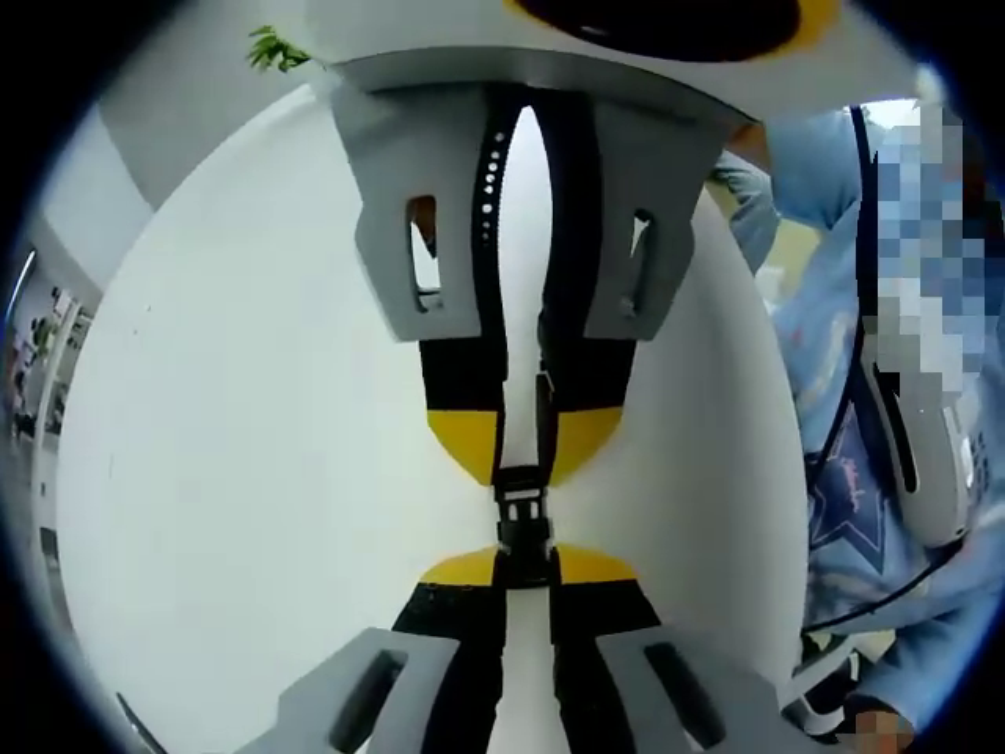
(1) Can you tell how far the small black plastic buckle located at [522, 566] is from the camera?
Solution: Roughly 11.6 cm.
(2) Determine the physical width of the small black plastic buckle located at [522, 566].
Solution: Roughly 2.1 cm.
